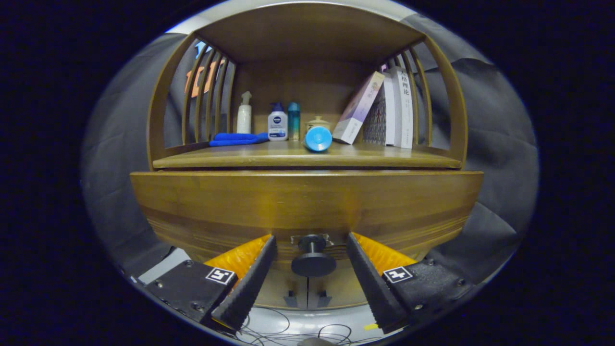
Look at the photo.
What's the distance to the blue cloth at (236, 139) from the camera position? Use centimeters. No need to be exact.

About 35 centimeters.

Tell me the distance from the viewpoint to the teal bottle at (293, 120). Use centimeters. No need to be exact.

47 centimeters from the camera.

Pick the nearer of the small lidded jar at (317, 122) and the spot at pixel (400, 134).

The spot at pixel (400, 134).

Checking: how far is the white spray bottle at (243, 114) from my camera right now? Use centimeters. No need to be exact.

43 centimeters from the camera.

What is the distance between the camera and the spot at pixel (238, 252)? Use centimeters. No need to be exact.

Somewhere near 10 centimeters.

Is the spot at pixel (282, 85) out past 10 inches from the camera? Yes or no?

yes

